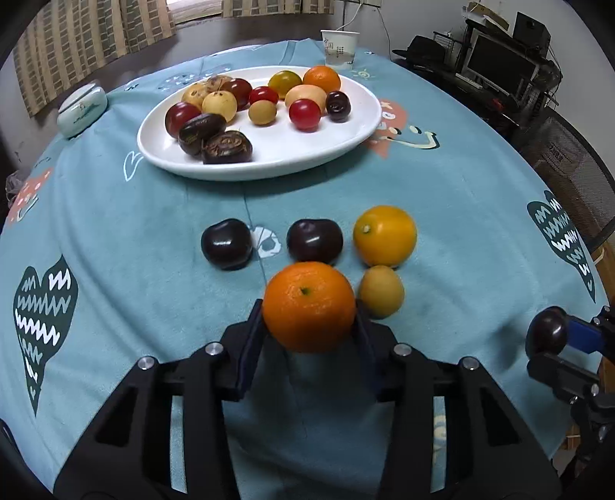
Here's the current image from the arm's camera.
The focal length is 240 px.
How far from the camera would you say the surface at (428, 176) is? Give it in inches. 7.4 in
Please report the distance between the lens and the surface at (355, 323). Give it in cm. 10.2 cm
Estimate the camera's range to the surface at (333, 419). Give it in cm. 9.3 cm
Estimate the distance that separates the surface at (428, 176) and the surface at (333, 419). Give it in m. 0.201 m
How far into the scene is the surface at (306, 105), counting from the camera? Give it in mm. 194 mm
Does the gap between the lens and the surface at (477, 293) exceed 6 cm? yes
